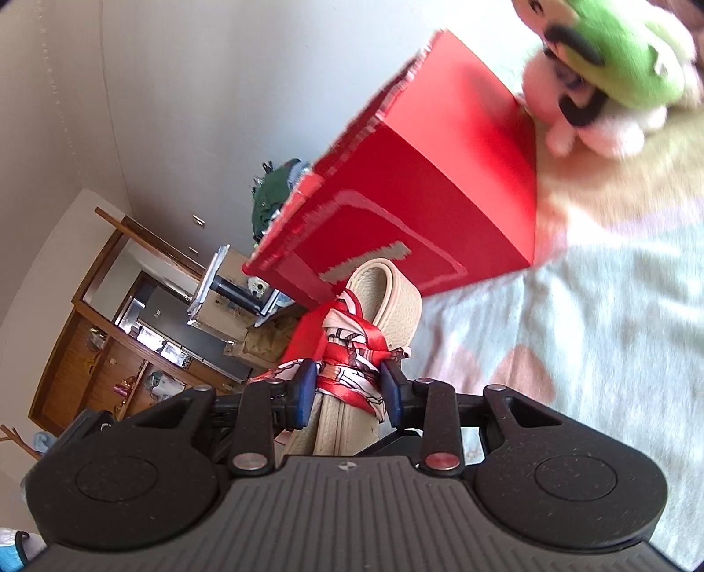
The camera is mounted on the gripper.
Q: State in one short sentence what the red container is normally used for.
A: It is normally used for holding or storing things.
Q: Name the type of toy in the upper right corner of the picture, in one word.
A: Plush
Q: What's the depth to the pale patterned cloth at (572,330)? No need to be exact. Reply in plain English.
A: It's 0.14 m away.
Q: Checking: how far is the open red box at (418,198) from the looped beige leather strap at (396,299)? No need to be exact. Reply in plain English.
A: 0.07 m or so.
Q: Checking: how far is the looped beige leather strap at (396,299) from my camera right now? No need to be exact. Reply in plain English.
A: I'd estimate 0.15 m.
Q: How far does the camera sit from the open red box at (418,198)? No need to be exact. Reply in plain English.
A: About 0.18 m.
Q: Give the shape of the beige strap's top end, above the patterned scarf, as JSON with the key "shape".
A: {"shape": "loop"}
